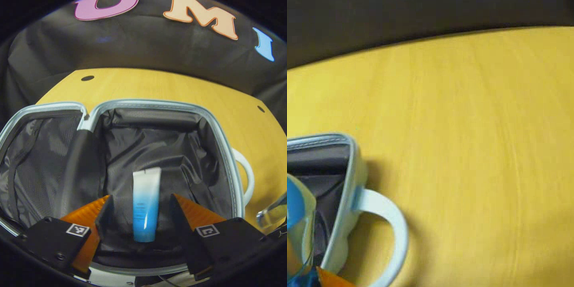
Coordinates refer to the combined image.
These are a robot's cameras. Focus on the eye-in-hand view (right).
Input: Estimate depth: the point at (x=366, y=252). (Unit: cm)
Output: 30.3 cm
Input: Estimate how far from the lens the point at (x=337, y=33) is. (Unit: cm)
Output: 59.3 cm
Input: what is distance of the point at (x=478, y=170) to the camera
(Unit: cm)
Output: 37.4 cm
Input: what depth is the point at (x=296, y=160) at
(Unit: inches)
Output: 13.8 in
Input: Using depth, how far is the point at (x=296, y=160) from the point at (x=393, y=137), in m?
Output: 0.163 m
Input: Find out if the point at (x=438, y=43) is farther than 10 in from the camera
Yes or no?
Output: yes
